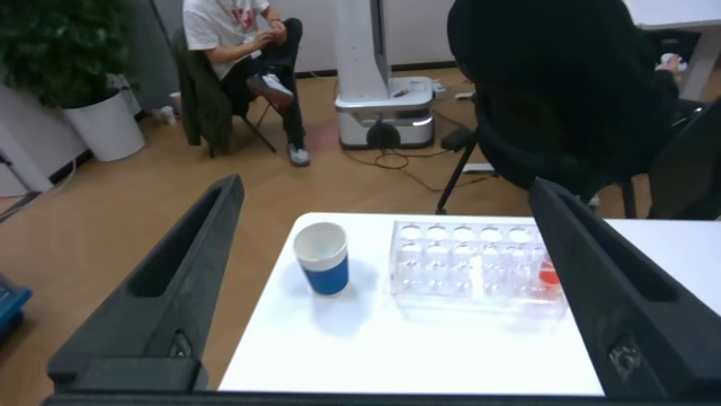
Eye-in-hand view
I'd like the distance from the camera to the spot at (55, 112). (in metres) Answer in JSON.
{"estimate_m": 2.42}

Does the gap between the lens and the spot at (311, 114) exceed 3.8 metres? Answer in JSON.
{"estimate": false}

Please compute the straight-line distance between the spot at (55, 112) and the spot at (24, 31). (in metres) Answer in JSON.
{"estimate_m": 0.63}

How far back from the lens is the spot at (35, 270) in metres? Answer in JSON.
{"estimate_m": 1.78}

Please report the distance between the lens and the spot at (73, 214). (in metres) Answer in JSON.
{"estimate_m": 2.12}

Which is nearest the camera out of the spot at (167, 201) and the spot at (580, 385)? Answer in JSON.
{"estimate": "spot at (580, 385)"}

